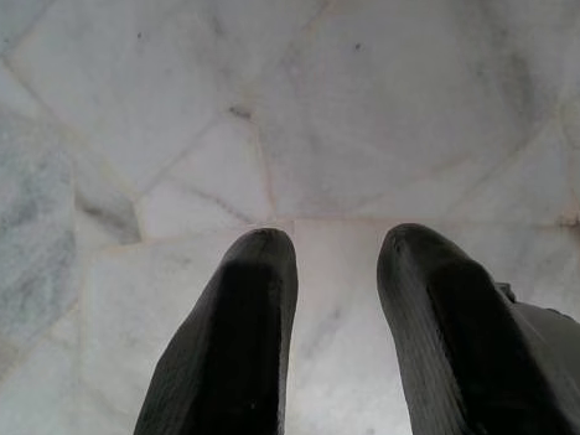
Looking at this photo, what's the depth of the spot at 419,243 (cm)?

8.4

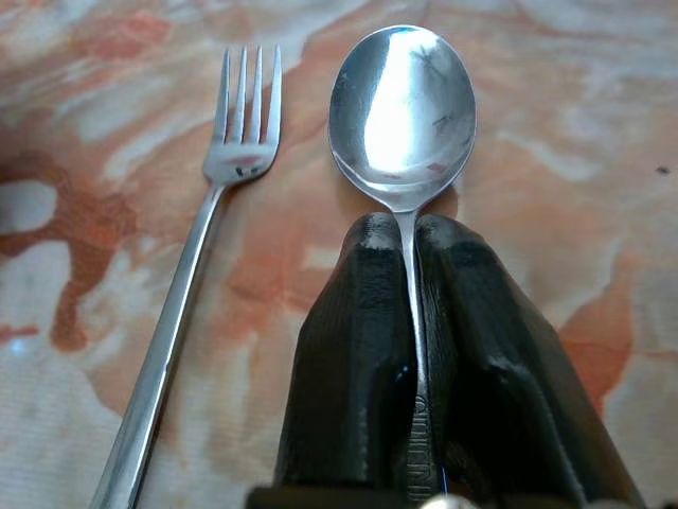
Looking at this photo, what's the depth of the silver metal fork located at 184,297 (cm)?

10.6

